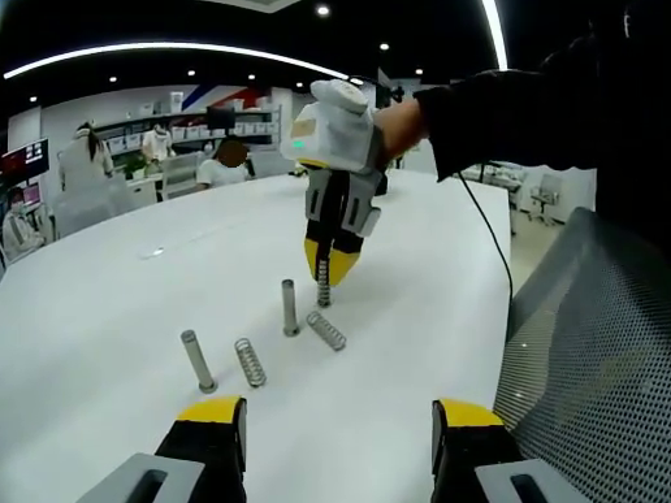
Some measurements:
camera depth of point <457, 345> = 24.8 cm
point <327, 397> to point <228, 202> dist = 81.8 cm
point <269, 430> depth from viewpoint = 16.2 cm
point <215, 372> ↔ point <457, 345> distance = 23.4 cm
